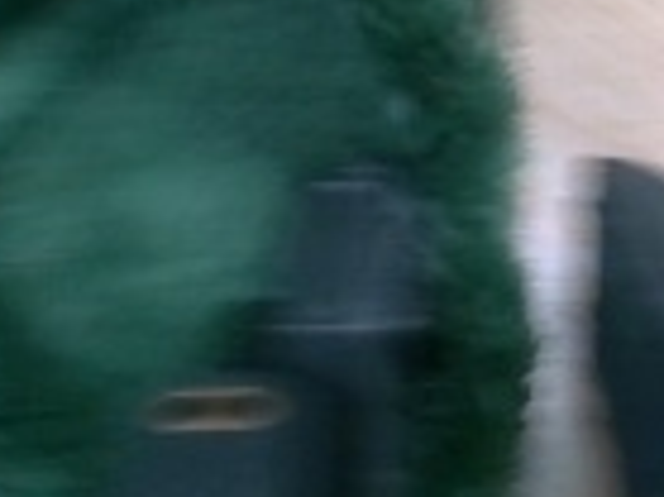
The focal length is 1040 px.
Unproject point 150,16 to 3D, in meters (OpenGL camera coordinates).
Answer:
(-0.018, 0.024, -0.107)

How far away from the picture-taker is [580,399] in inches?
3.57

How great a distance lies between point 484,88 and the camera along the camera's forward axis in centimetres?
9.0

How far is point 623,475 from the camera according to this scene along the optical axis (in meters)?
0.079

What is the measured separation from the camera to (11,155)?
0.337 ft

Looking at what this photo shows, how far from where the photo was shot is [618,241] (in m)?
0.081

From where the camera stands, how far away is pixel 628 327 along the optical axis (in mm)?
77

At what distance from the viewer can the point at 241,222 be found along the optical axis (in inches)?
3.75

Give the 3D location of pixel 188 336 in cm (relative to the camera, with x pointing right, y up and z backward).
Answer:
(-1.2, -0.8, -9.2)

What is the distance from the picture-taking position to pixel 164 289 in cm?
9.4

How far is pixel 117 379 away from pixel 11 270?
0.60 inches

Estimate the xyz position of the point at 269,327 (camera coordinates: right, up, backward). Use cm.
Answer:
(-0.4, -0.5, -7.2)

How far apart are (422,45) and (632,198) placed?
0.022 meters

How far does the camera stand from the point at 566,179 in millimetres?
116
